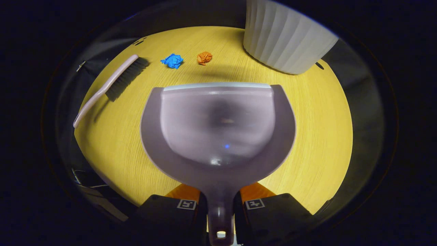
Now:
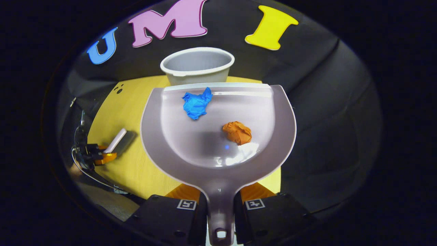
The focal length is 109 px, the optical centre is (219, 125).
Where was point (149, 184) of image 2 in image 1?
[137, 175]
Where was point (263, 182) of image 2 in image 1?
[332, 182]
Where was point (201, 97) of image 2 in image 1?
moved
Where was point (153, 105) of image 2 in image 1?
moved
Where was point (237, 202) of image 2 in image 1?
on the gripper
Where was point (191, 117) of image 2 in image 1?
moved
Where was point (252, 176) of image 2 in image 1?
on the gripper
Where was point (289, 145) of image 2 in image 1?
on the gripper
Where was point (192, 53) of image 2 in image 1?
out of view
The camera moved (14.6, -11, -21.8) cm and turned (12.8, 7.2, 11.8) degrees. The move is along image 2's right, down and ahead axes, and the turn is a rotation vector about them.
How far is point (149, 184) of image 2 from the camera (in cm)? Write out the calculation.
Match in image 1: (137, 175)
Lens distortion: too large to triangulate
Depth by eye ≈ 30.4 cm
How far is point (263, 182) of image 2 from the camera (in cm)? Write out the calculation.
Match in image 1: (332, 182)
Lens distortion: too large to triangulate
Depth by eye ≈ 33.5 cm
